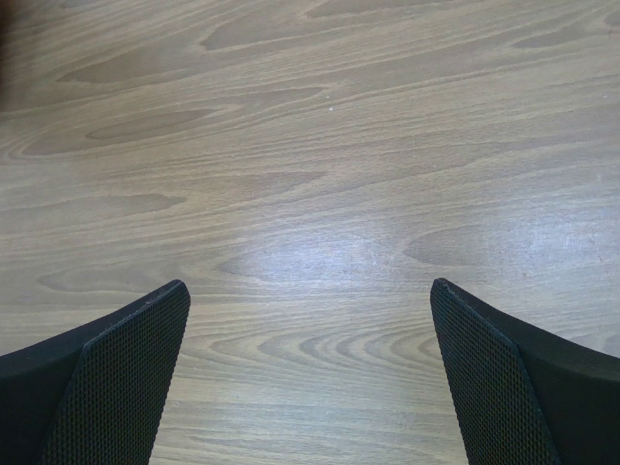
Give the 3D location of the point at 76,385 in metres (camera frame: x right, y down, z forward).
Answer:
(-0.047, 0.031, 0.085)

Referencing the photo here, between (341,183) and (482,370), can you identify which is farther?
(341,183)

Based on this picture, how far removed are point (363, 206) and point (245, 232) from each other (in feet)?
0.339

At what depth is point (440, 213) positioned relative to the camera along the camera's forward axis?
300 mm

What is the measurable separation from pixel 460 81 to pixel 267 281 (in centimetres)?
21.3

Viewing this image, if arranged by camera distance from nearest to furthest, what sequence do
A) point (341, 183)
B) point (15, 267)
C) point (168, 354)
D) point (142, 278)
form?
1. point (168, 354)
2. point (341, 183)
3. point (142, 278)
4. point (15, 267)

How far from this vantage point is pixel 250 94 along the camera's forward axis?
1.231 feet

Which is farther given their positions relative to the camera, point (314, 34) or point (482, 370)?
point (314, 34)

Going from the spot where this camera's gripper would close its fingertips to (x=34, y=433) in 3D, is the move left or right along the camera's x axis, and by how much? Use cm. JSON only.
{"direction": "left", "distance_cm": 4.7}

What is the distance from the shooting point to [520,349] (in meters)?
0.083

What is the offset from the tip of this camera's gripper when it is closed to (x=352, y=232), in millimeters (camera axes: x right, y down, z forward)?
(33, -21, 173)

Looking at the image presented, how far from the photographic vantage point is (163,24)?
1.400 feet

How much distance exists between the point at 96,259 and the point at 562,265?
399 mm

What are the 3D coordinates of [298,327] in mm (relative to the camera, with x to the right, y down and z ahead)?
(-9, 74, 327)

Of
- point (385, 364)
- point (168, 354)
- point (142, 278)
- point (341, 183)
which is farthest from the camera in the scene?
point (142, 278)

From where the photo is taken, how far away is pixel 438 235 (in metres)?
0.299

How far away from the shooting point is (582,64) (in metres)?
0.278

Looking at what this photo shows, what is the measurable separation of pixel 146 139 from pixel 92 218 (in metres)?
0.097

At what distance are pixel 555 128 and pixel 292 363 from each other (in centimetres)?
25.3

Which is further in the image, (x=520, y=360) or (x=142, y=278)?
(x=142, y=278)

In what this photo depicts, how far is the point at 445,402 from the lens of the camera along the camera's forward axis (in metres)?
0.281

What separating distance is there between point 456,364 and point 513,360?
0.126ft

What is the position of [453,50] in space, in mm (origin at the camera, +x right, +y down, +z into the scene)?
(108, -137, 313)

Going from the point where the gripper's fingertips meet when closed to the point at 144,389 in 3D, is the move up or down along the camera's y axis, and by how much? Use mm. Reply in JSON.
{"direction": "down", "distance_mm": 22}

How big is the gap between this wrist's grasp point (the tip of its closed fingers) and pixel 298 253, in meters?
0.188

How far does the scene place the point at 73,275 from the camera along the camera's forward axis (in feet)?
1.389

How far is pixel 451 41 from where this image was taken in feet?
1.031
